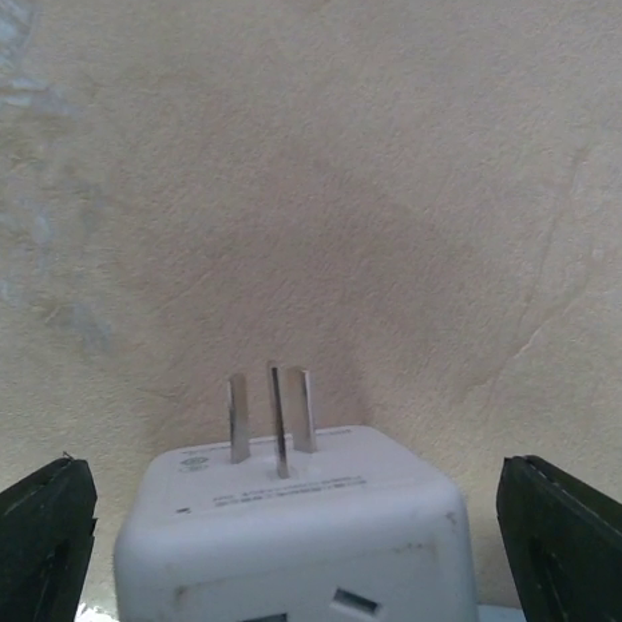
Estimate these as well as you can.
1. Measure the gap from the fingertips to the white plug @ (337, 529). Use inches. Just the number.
0.7
